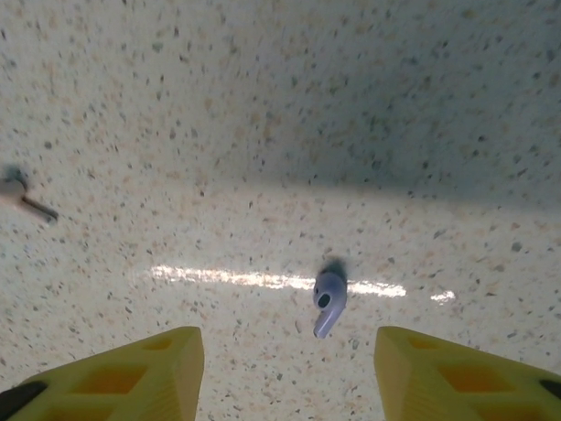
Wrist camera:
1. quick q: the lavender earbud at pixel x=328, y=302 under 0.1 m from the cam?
Nope
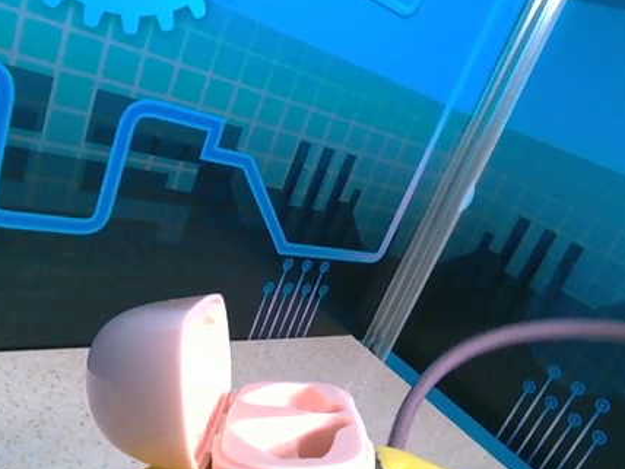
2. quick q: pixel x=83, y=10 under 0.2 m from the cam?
Nope
